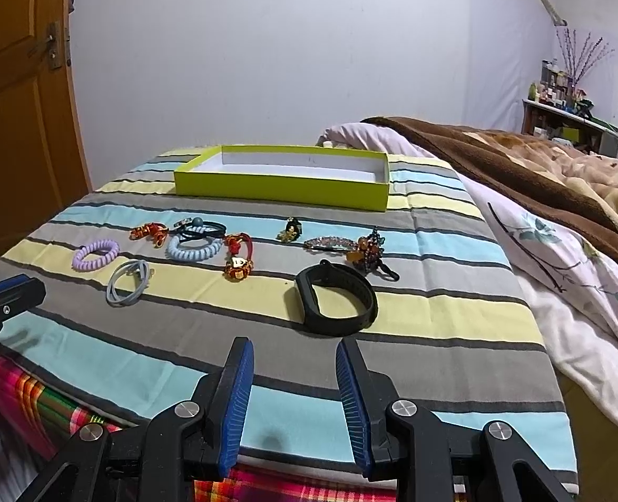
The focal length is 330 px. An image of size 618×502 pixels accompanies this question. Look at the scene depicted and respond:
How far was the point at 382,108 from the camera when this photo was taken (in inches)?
62.75

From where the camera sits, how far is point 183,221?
12.62 inches

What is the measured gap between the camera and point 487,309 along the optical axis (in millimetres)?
224

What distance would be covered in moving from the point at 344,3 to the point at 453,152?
43.49 inches

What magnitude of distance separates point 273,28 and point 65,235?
1339 mm

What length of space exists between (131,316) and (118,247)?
113 mm

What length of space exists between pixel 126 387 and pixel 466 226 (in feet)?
1.170

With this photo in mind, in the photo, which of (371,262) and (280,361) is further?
(371,262)

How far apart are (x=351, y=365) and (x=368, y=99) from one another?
1689 mm

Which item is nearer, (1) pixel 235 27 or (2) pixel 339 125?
(2) pixel 339 125

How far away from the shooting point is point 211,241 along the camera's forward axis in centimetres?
31.1

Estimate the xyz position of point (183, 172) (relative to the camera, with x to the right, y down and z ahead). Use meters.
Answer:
(-0.165, -0.106, 0.399)

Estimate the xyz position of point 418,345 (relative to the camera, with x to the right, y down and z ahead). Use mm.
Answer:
(73, 61, 200)

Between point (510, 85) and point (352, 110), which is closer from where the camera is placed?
point (352, 110)

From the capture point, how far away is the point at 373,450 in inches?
2.63

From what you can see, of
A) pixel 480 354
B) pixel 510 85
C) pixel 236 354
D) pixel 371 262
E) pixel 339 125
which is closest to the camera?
pixel 236 354

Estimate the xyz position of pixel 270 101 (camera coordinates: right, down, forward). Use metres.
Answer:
(-0.175, -0.699, 1.397)

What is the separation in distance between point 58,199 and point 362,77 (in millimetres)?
1499

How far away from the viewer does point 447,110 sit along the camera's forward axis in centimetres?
172.2

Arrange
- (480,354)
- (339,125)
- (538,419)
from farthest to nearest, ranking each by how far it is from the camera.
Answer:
(339,125) → (480,354) → (538,419)

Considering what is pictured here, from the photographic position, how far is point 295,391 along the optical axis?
16.9 cm

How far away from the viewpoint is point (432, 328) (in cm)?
21.2

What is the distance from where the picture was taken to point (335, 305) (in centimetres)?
23.5
